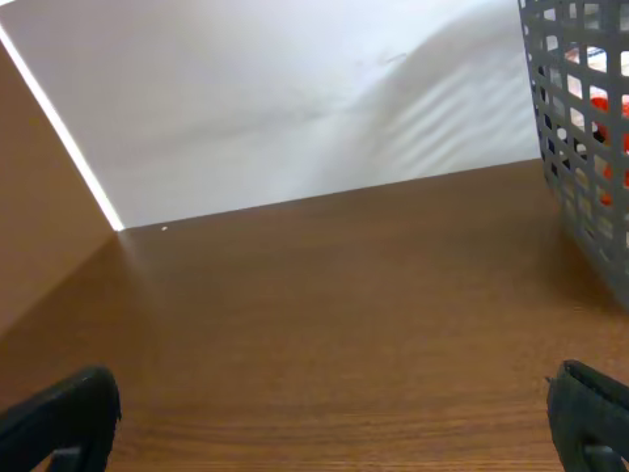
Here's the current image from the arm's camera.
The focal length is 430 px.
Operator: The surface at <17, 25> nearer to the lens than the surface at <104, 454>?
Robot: No.
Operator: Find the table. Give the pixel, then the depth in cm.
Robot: <332, 407>, 31 cm
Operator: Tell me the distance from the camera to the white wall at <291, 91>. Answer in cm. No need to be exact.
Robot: 58 cm.
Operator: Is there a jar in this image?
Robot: No.
